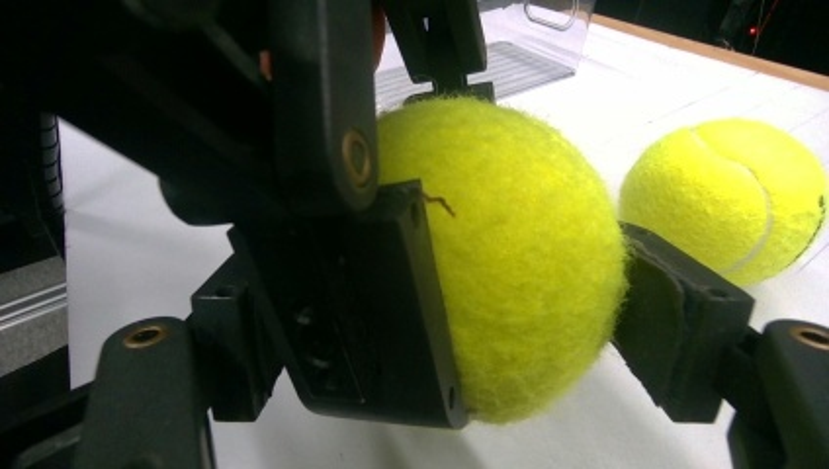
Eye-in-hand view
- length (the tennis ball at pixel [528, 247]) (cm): 5.1
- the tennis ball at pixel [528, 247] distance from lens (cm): 6.0
